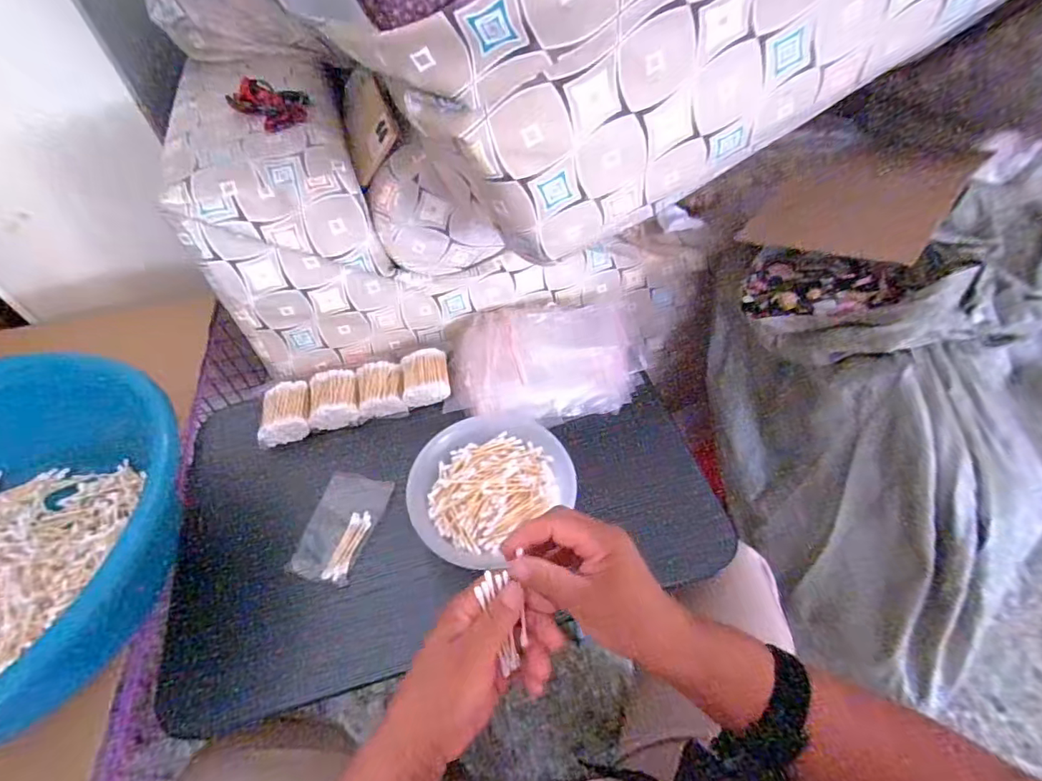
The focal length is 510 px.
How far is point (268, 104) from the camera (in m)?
0.53
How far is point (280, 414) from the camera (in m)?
0.63
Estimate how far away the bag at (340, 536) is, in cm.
56.3
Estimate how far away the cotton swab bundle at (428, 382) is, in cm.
66.7
